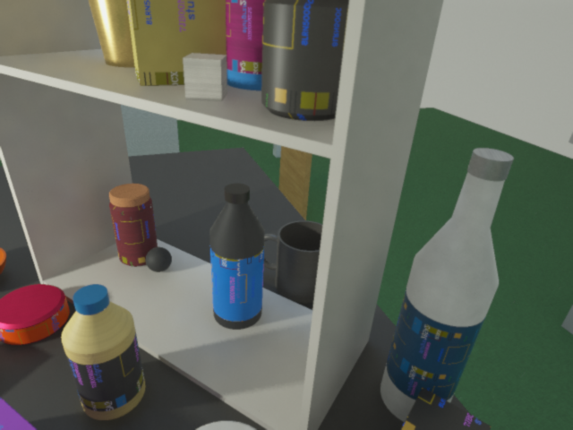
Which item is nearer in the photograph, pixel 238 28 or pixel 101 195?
pixel 238 28

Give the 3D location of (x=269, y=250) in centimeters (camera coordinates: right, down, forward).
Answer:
(-3.2, 6.4, 70.7)

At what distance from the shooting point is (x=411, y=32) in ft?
0.925

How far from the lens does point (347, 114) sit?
0.746 feet

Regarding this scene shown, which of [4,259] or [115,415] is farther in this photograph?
[4,259]

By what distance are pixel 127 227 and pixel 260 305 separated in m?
0.236

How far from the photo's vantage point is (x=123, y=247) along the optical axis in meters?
0.607

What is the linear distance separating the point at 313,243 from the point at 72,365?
1.222 ft

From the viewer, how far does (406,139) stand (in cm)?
37.0

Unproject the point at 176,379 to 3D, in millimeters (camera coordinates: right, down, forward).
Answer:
(-130, 195, 461)

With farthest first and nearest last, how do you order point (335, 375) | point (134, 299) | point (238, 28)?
point (134, 299), point (335, 375), point (238, 28)

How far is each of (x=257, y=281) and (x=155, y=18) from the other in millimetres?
314

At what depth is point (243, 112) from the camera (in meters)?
0.298

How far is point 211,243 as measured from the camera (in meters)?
0.476

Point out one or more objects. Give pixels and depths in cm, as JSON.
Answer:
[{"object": "bottle", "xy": [448, 293], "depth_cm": 34.0}, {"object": "block", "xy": [205, 77], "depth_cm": 31.4}, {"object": "mug", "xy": [296, 262], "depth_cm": 55.5}]

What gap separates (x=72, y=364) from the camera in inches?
14.81

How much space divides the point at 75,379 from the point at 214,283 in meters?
0.180

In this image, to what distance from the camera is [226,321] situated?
519mm
